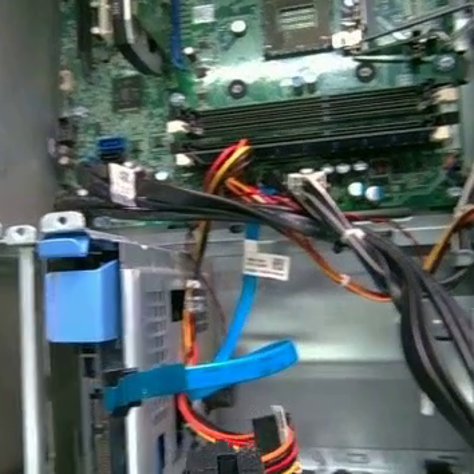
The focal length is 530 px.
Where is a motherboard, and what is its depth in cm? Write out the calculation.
Location: (307, 48)
Edge pixels: (59, 70), (464, 75)
Size in the image = √((464 - 59)² + (75 - 70)²) = 405 px
Real size ≈ 25.0 cm
Depth = focal length × real size / size in the image = 530 × 25.0 / 405 = 32.7 cm
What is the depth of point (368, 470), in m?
0.305
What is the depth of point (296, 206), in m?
0.261
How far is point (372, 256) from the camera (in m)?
0.239
